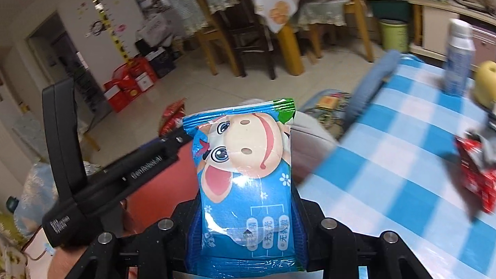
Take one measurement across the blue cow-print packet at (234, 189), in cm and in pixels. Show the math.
Physical span ≈ 4.4 cm
Edge pixels: (200, 191), (290, 186)
Span in the image = sqrt((290 - 200)^2 + (191 - 186)^2) = 90 px
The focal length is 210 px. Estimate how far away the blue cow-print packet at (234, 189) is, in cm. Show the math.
Distance from the camera = focal length * physical span / span in the image = 210 * 4.4 / 90 = 10.3 cm
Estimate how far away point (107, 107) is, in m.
2.839
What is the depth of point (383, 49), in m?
1.240
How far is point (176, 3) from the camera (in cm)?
140.8
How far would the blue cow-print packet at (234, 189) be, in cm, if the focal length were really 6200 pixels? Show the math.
Distance from the camera = focal length * physical span / span in the image = 6200 * 4.4 / 90 = 303.1 cm
